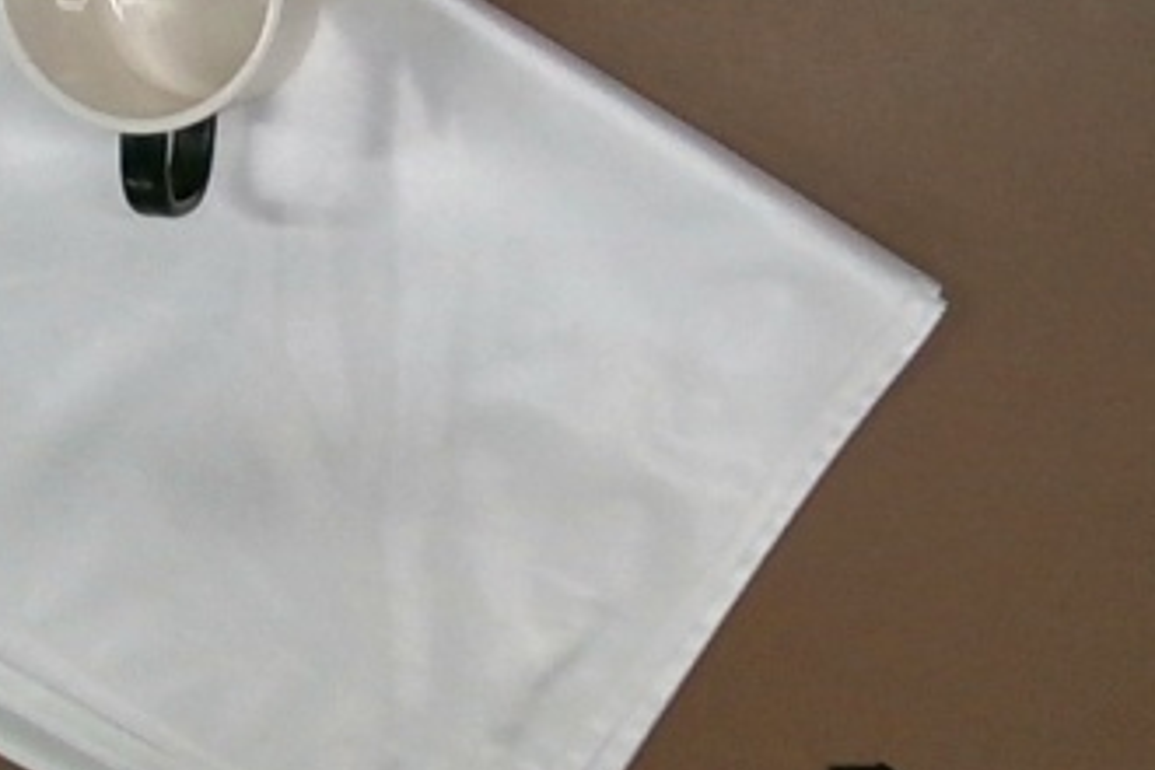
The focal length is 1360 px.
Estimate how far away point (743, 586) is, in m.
0.54
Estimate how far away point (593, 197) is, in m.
0.51
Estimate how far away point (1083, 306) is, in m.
0.51
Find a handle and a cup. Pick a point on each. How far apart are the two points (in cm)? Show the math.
Handle: at (166, 166), depth ≈ 47.3 cm
Cup: at (148, 19), depth ≈ 51.0 cm
Offset across the image ≈ 6.1 cm
Depth offset = 51.0 − 47.3 = 3.7 cm
Distance = √(offset across the image² + depth offset²) = √(6.1² + 3.7²) = 7.1 cm
